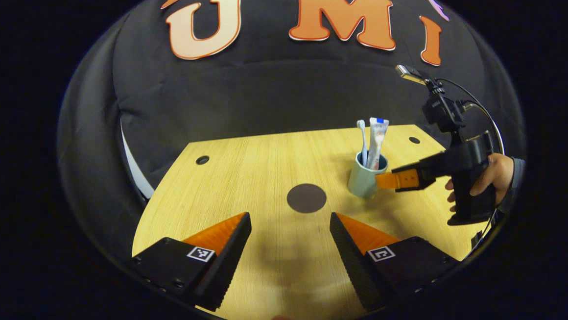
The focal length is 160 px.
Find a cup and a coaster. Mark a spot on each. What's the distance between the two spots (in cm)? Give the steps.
Cup: pixel (362, 183), depth ≈ 30.4 cm
Coaster: pixel (306, 198), depth ≈ 34.0 cm
Difference across the image ≈ 12.5 cm
Depth difference = 34.0 - 30.4 = 3.6 cm
Distance = sqrt(difference across the image^2 + depth difference^2) = sqrt(12.5^2 + 3.6^2) = 13.0 cm
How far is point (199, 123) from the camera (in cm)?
50.8
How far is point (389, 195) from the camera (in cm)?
31.4
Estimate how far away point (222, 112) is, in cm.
49.7
